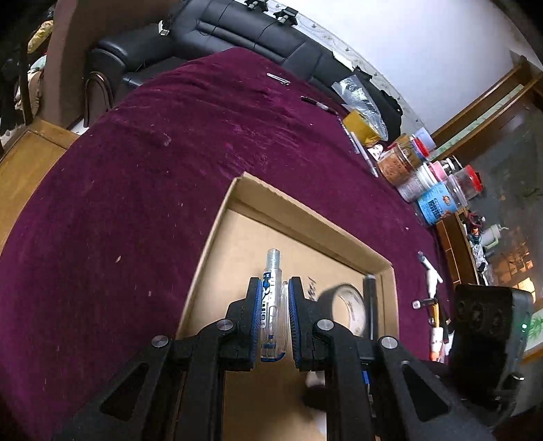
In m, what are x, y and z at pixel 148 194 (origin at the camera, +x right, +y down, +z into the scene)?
(-0.092, -0.020, 0.138)

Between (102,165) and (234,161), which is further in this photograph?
(234,161)

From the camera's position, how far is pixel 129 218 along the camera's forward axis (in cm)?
12.2

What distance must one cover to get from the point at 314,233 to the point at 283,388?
0.14 meters

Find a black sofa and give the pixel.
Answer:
(236, 28)

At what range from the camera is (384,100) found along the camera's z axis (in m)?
1.24

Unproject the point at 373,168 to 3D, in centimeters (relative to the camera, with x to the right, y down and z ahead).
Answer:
(22.9, -11.9, 42.9)

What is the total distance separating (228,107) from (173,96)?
0.244 ft

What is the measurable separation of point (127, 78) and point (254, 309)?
43.51 inches

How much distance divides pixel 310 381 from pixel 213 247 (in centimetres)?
13.3

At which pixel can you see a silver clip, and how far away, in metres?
(279, 79), 0.407 metres

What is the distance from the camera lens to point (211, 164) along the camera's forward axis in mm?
186

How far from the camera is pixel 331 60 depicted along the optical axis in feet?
3.40

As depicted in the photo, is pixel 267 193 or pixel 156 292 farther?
pixel 267 193

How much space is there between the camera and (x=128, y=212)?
12.3 centimetres

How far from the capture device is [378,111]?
1.13m

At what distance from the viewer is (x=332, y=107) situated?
499mm

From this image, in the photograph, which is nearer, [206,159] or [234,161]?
[206,159]

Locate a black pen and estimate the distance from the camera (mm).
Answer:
(369, 308), 202 mm

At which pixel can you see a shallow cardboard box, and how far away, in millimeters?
[306, 211], 177 millimeters

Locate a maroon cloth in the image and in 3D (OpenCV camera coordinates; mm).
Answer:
(150, 169), at (-97, -42, 147)

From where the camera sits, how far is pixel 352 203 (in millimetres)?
303
